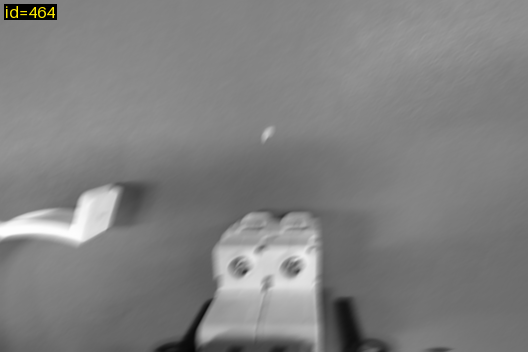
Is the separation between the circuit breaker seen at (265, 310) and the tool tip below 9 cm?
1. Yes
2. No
1
